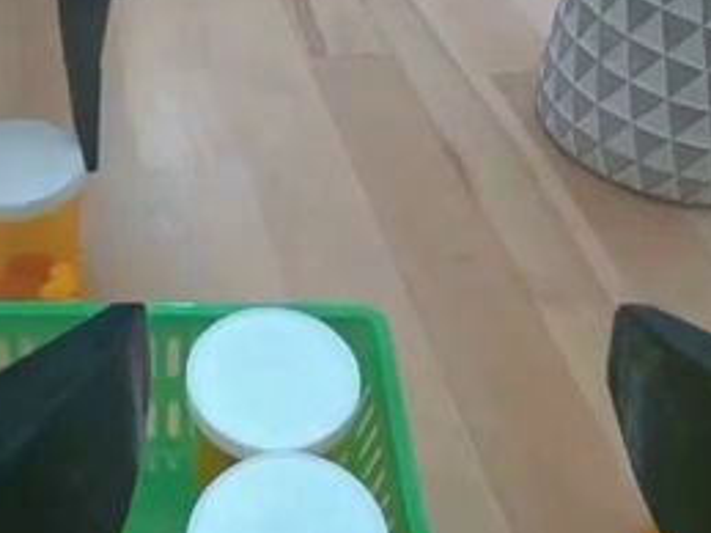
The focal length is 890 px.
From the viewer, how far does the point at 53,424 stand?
0.073 meters

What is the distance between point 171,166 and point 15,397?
316 millimetres

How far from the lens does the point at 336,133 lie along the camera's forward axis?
417 millimetres

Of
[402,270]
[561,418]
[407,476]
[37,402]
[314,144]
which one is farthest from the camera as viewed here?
[314,144]

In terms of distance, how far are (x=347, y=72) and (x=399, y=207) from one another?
0.103 meters

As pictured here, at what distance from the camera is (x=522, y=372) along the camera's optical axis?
1.087ft

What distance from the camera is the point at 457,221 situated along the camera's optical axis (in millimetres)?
384

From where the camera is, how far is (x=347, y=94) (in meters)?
0.440

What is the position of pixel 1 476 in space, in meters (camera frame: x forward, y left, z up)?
(0.064, 0.026, -0.015)

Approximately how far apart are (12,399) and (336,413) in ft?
0.497

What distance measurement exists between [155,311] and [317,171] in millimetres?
153

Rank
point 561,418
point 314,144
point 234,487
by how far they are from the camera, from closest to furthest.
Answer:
point 234,487 → point 561,418 → point 314,144

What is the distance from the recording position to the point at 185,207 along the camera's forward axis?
1.205 ft

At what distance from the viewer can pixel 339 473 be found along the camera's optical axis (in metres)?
0.210

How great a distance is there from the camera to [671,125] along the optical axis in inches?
15.12

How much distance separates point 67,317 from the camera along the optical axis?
251mm

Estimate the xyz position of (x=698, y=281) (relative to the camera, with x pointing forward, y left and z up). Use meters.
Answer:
(0.379, -0.141, -0.006)

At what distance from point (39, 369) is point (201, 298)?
0.829 feet

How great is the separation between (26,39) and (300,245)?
0.638 feet

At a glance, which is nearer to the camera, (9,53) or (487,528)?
(487,528)

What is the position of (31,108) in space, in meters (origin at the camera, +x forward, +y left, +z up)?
(0.399, 0.150, 0.073)

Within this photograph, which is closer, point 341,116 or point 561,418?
point 561,418

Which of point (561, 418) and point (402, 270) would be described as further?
point (402, 270)
